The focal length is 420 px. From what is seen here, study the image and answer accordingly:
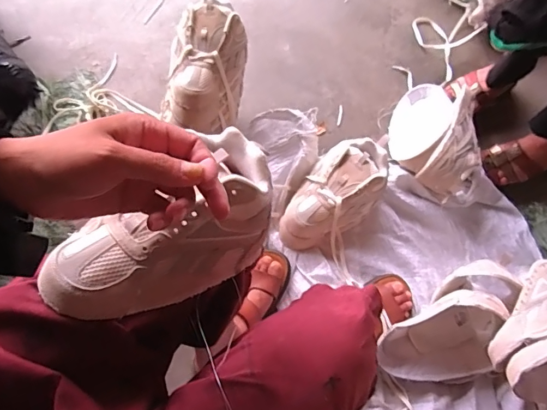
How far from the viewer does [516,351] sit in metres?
0.638

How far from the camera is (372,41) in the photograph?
1.082 meters

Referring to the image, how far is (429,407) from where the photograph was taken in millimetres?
760

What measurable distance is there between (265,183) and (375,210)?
1.735ft

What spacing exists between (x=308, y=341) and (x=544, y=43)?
65.5 centimetres

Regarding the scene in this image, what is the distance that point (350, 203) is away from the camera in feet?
2.747

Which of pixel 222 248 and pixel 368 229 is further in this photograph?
pixel 368 229

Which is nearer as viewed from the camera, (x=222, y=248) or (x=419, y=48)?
(x=222, y=248)

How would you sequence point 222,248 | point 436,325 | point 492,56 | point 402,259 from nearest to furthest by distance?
point 222,248, point 436,325, point 402,259, point 492,56

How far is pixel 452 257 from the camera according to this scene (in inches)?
34.52

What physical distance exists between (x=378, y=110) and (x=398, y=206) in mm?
242

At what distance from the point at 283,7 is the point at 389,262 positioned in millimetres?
710

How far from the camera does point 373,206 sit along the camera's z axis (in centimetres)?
89.5

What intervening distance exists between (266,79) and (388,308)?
0.587 metres

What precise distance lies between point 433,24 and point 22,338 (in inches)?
44.06

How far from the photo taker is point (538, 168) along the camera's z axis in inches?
36.53

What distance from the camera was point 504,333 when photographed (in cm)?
66.8

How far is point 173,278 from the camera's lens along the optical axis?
389 mm

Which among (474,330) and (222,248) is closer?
(222,248)

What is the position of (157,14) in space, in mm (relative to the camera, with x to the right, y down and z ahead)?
(-296, -487, 1070)

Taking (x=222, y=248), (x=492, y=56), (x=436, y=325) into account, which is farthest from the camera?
(x=492, y=56)

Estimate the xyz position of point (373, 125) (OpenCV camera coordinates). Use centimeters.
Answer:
(23.1, -18.4, 99.5)

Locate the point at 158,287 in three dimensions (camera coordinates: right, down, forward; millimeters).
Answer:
(-106, 76, 386)
